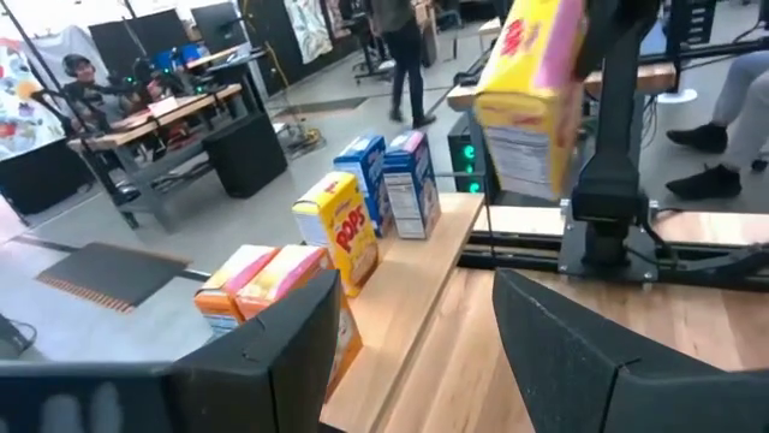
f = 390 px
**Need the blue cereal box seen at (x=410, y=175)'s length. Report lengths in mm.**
134 mm

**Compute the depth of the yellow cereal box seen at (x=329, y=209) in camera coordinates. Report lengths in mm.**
401 mm

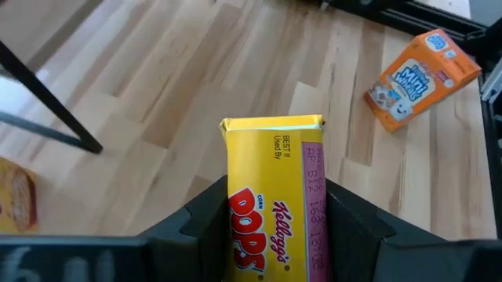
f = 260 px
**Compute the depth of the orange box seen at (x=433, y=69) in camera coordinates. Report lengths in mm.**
291 mm

